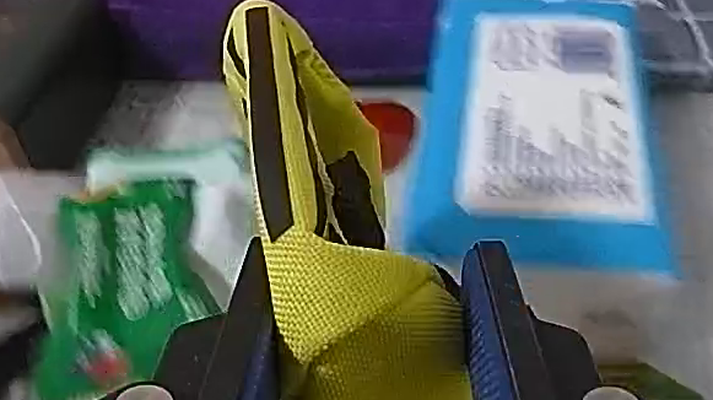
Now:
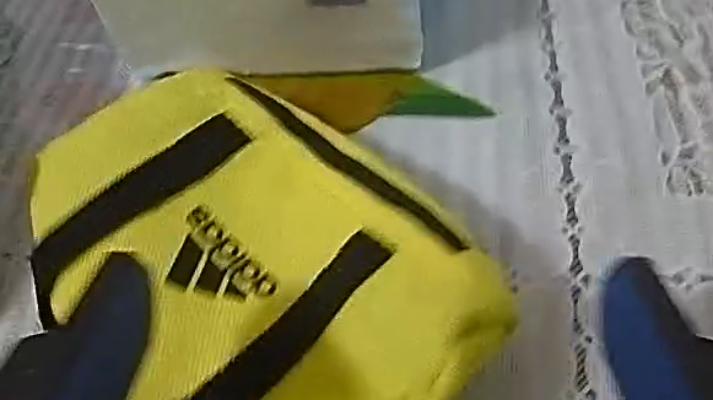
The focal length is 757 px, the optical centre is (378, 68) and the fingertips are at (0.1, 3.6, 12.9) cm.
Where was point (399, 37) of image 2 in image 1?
[642, 340]
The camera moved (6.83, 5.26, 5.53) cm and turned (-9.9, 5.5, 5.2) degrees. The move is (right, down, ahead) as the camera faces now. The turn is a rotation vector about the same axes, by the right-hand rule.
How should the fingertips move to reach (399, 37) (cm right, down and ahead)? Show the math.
Same point in image 1: (642, 340)
Lens distortion: too large to triangulate
Estimated depth ≈ 20.3 cm
Right of the camera = (x − centre x) × depth / focal length = (399 − 378) × 20.3 / 757 = 0.6 cm
Down from the camera = (y − centre y) × depth / focal length = (37 − 68) × 20.3 / 757 = -0.8 cm
Offset = (right, down, depth) − fingertips = (0.6, -0.8, 20.3) − (0.1, 3.6, 12.9) = (0.5, -4.4, 7.4) cm
Would the fingertips close on that exact spot? no
